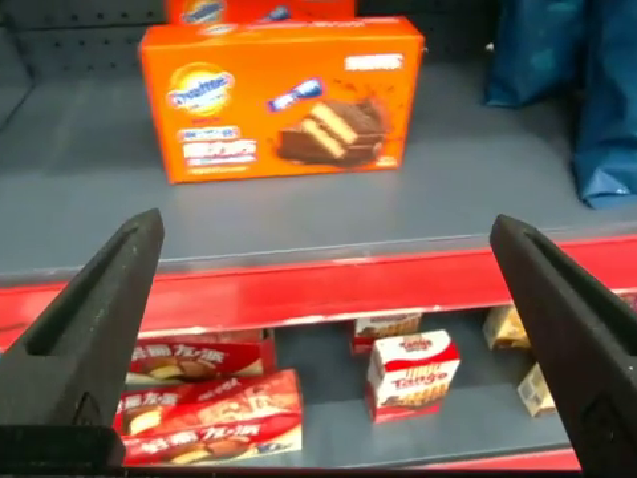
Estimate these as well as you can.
- Please tell me the depth of the orange box @ <280, 97> as seen from the camera.
- The z-distance from the camera to the orange box @ <280, 97> is 290 mm.
- Depth estimate for the spot at pixel <231, 217>, please.
- The spot at pixel <231, 217> sits 298 mm from the camera.
- Guess how far the spot at pixel <370, 112> is from the lens.
- The estimated depth of the spot at pixel <370, 112> from the camera is 306 mm.
